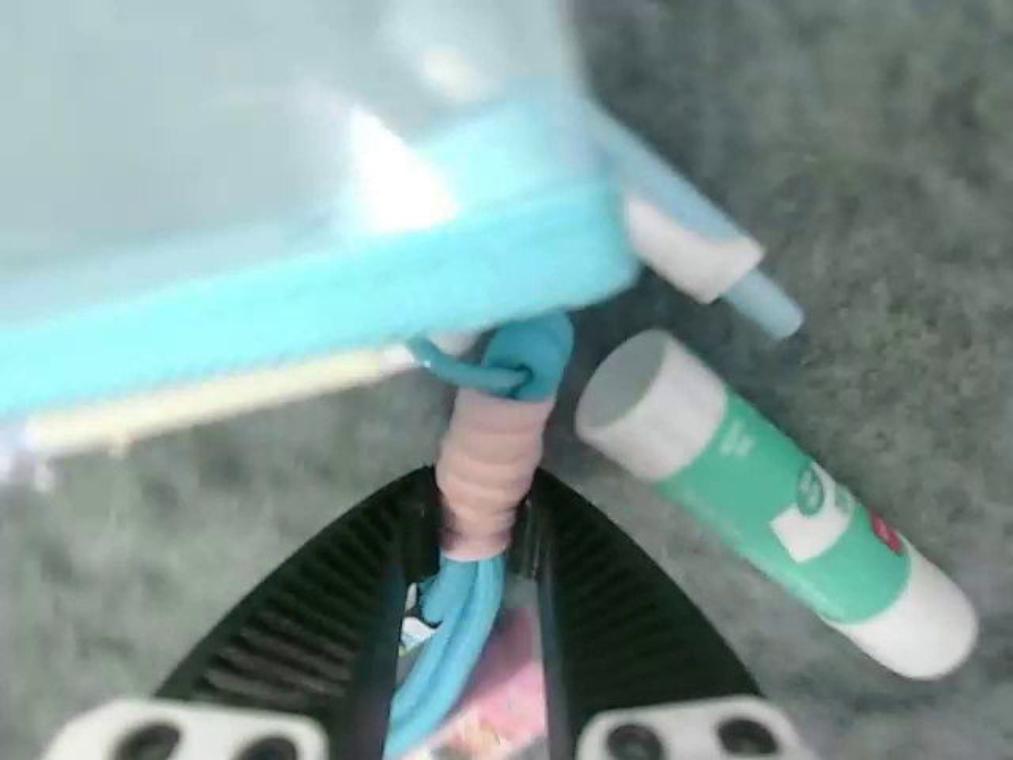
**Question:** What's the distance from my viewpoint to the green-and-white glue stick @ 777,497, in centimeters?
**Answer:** 10.7 centimeters.

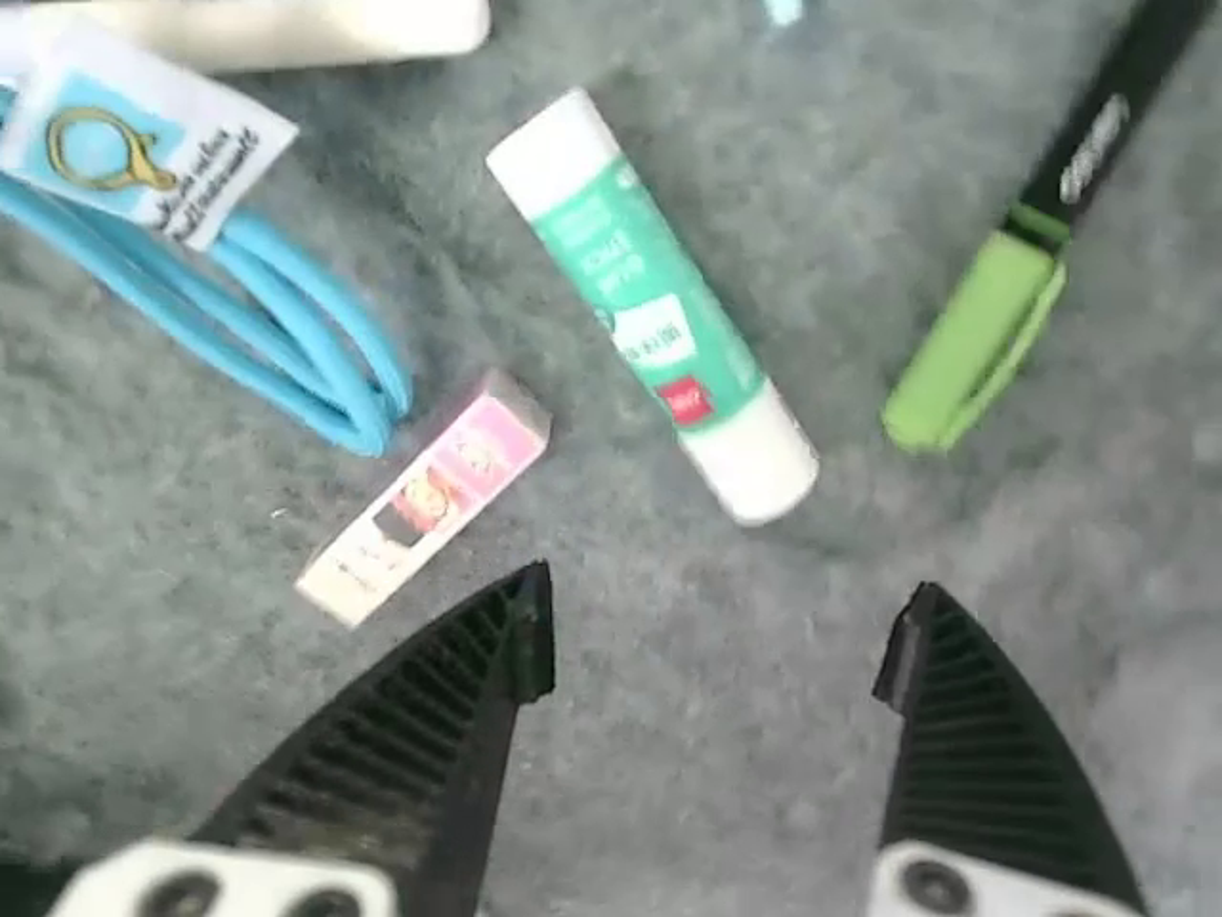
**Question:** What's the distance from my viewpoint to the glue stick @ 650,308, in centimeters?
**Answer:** 14.7 centimeters.

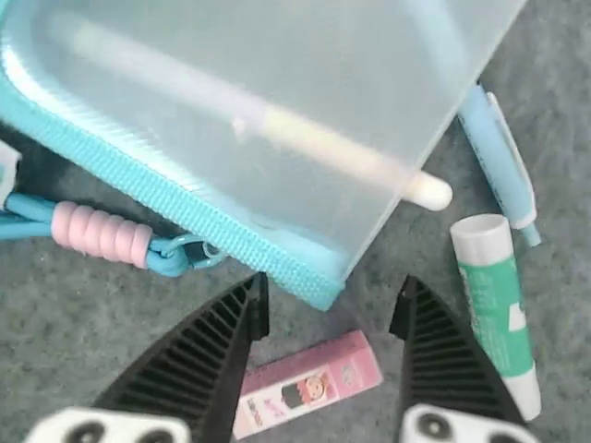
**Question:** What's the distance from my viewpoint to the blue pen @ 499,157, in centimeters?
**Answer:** 15.6 centimeters.

